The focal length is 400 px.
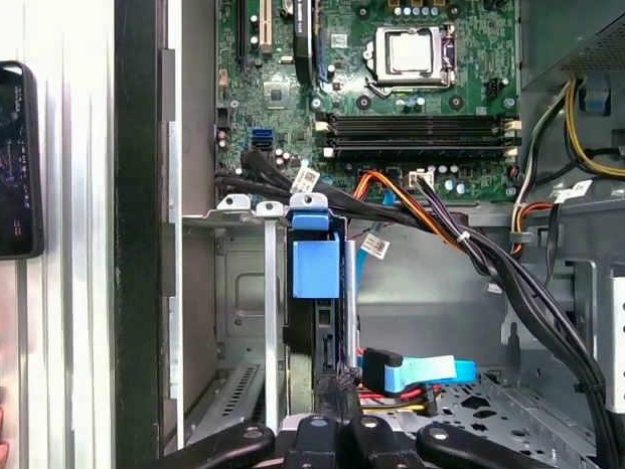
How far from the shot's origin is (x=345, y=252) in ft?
0.630

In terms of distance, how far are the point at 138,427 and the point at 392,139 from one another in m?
0.261

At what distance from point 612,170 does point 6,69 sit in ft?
1.584

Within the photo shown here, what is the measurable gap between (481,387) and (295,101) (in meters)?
0.275

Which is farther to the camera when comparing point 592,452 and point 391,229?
point 391,229

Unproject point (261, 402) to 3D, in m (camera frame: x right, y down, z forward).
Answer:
(-0.033, 0.108, 0.254)

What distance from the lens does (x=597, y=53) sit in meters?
0.268

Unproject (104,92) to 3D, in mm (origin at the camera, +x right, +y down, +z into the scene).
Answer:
(-182, -124, 345)

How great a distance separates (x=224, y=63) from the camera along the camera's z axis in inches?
12.78

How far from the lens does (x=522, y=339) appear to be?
27.7 centimetres

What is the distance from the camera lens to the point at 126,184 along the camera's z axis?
0.165 m

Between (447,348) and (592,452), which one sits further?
(447,348)

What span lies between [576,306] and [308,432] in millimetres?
304

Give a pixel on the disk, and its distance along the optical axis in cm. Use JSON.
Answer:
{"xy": [318, 269], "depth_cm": 18.1}

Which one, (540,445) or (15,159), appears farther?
(15,159)

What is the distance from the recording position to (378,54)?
320 millimetres

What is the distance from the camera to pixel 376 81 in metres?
0.320

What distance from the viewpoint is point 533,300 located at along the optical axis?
0.740ft
